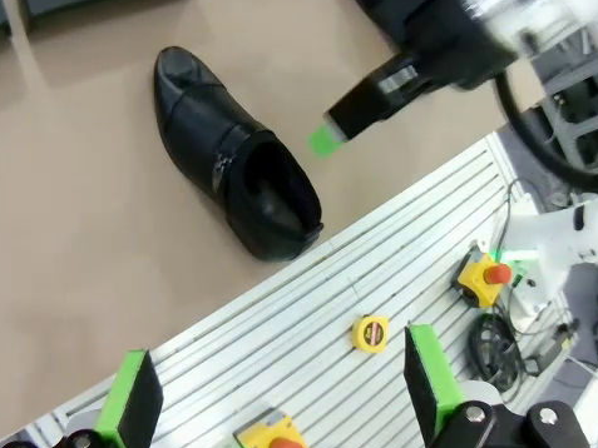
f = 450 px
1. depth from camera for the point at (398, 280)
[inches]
~30.6 inches
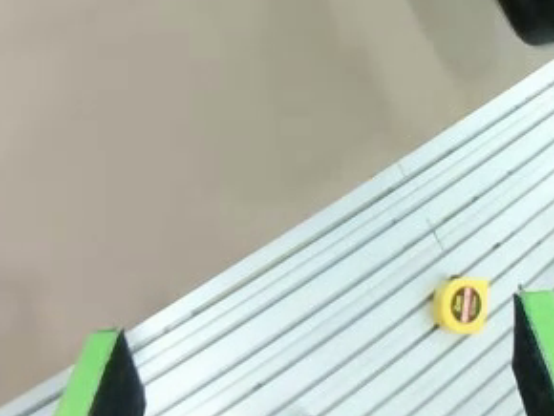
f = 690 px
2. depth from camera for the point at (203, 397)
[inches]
~24.6 inches
